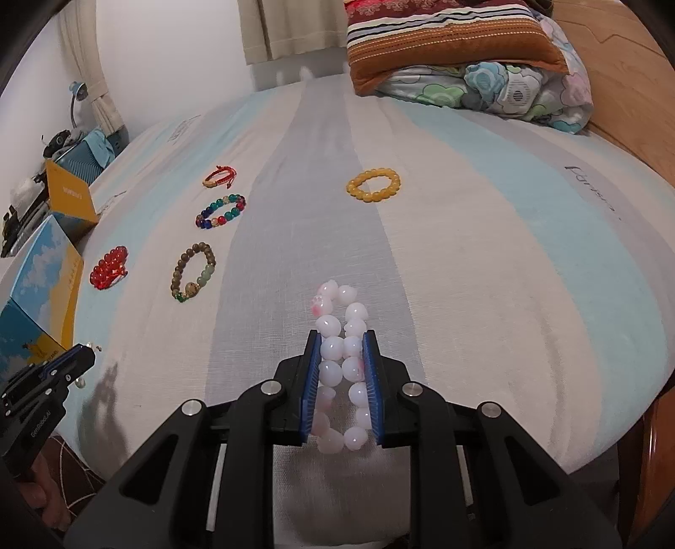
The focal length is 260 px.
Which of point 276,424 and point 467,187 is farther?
point 467,187

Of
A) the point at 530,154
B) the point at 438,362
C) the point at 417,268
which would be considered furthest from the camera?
the point at 530,154

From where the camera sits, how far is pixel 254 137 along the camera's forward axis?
529 millimetres

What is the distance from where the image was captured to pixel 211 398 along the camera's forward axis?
14.8cm

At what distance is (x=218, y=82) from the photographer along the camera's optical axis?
879mm

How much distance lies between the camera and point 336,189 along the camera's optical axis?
29.4 centimetres

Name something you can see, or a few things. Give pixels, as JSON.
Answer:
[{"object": "pink bead bracelet", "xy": [340, 351]}]

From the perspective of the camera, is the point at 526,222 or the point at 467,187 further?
the point at 467,187

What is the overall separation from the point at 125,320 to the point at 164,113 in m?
1.346

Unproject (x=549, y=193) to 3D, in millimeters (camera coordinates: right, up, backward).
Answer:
(269, 107, -249)

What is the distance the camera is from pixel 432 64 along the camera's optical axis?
53.6 centimetres

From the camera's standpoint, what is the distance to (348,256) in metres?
0.219

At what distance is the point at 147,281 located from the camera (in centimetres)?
23.1

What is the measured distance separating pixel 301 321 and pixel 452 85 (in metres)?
0.775

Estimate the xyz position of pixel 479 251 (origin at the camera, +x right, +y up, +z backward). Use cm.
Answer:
(11.8, 2.0, -20.4)

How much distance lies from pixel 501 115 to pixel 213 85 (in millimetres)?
1223

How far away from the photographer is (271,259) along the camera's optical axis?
0.746 ft

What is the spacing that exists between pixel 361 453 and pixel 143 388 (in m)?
0.179
